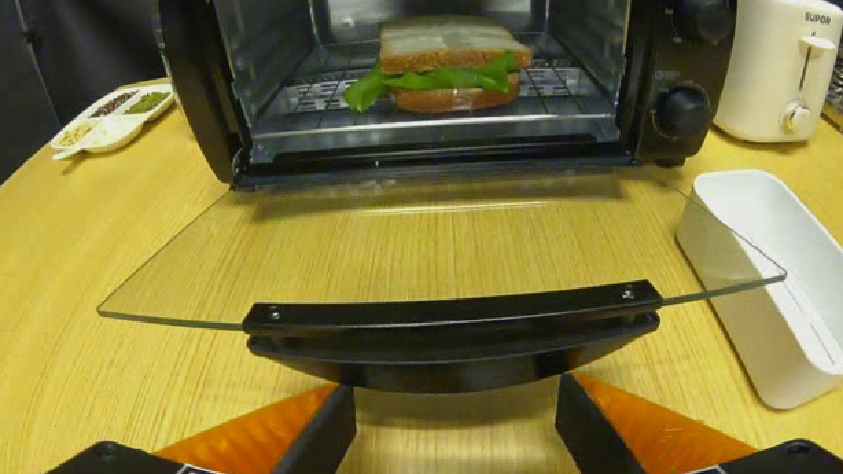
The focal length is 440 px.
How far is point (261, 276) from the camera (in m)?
0.224
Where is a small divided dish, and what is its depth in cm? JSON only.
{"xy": [131, 105], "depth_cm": 40.2}
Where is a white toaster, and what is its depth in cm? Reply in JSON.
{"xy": [790, 22], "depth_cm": 23.6}
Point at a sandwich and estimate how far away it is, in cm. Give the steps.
Location: (453, 61)
Edges: (376, 63), (529, 63)
Apparent span = 529 - 376 = 153 px
Physical span ≈ 9.6 cm
Depth = focal length × physical span / apparent span = 440 × 9.6 / 153 = 27.6 cm
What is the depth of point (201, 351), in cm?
18.0
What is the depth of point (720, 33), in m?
0.201
